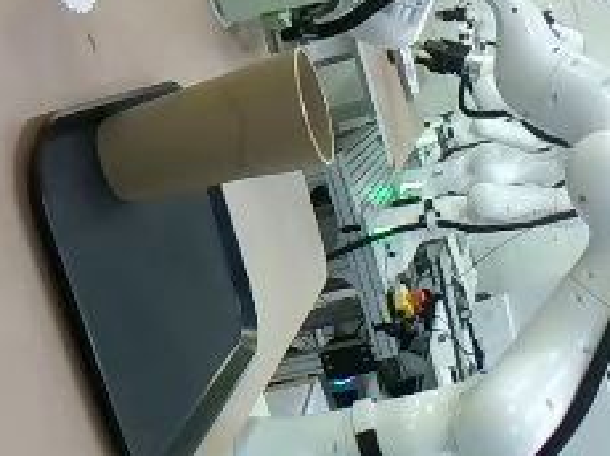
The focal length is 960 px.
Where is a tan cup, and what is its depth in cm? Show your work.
Location: (255, 120)
Opposite edges: (196, 82), (228, 178)
Size in pixels = √((228 − 196)² + (178 − 82)²) = 101 px
Physical size ≈ 7.0 cm
Depth = focal length × physical size / size in pixels = 960 × 7.0 / 101 = 66.5 cm
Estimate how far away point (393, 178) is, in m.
3.05
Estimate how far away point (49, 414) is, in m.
0.54
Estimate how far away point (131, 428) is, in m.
0.63
